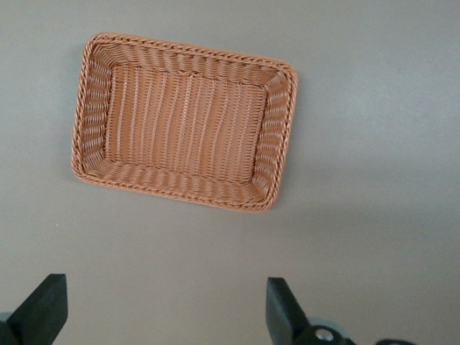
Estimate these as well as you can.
how long is the basket
Options: 0.345 meters | 0.167 meters
0.345 meters
Width across the basket, please.
Options: 0.245 meters | 0.351 meters
0.245 meters
